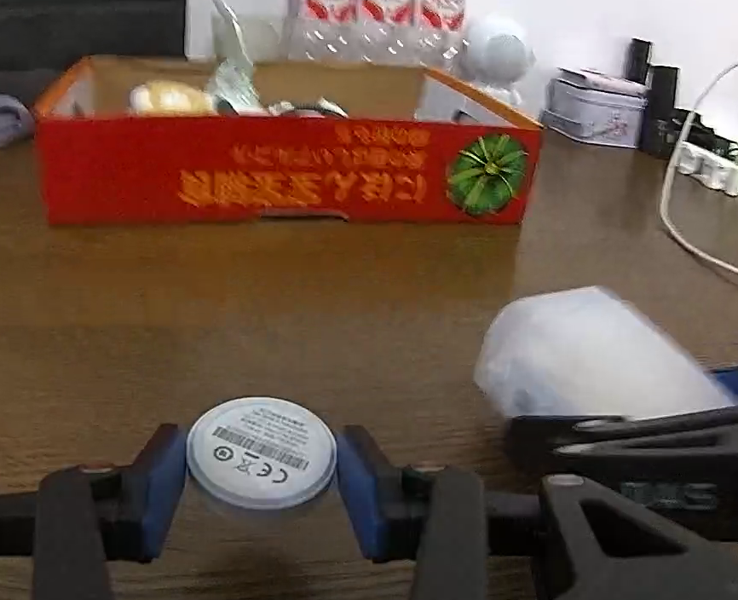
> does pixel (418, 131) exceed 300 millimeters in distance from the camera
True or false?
True
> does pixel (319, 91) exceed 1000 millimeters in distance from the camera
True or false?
False
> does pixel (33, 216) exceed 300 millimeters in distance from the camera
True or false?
True
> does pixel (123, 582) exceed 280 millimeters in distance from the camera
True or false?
False
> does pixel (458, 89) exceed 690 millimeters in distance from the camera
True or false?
False
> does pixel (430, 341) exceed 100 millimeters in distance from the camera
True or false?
True
